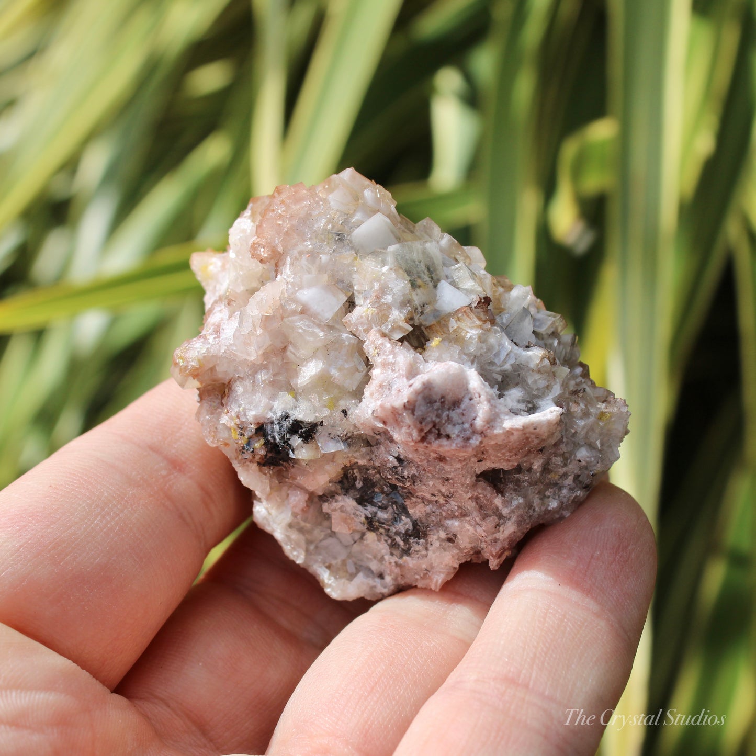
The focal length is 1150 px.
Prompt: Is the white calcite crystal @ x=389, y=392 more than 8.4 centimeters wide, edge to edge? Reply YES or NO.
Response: NO.

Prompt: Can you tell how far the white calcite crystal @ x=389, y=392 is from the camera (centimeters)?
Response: 14

